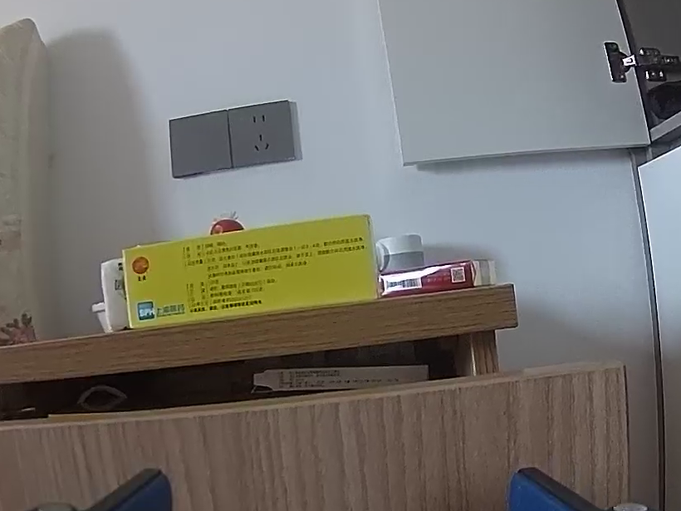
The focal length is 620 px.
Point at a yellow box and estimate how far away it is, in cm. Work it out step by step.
Pixel: (309, 263)
Edge pixels: (126, 287), (374, 256)
Apparent size = √((374 - 126)² + (287 - 256)²) = 250 px
True size ≈ 16.2 cm
Distance = focal length · true size / apparent size = 620 · 16.2 / 250 = 40.2 cm
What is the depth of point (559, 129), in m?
0.77
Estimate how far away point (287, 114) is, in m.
0.82
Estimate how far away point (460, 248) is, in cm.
81.6
